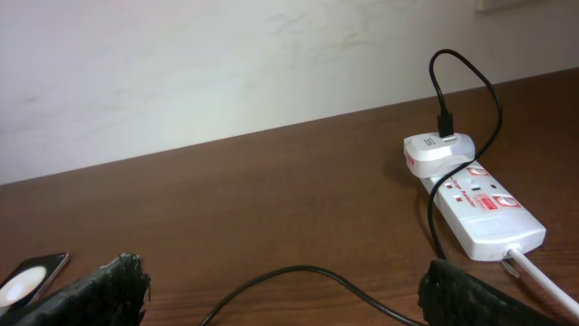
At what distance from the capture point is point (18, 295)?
13.99 inches

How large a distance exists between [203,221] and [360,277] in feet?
0.749

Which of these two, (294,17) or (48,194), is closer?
(294,17)

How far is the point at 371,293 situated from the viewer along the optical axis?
0.264m

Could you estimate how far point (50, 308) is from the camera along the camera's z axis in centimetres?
6.0

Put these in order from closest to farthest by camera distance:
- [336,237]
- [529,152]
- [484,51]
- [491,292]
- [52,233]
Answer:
[491,292] < [336,237] < [529,152] < [52,233] < [484,51]

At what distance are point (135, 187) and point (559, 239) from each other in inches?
23.54

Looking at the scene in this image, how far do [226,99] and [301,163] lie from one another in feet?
0.757

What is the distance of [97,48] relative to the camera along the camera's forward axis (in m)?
0.556

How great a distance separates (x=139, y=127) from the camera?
0.635m

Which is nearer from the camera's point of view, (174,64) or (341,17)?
(341,17)

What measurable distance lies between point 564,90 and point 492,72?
11.6cm

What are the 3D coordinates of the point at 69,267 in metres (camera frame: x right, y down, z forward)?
(-0.291, 0.138, 0.386)

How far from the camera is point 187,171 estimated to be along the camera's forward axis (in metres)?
0.552

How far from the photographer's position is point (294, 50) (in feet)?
1.837

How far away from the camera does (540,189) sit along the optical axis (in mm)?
327

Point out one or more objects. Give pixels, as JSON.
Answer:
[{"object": "cable", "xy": [300, 268]}]

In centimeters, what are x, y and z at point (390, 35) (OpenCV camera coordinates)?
(18.7, -23.6, 54.7)
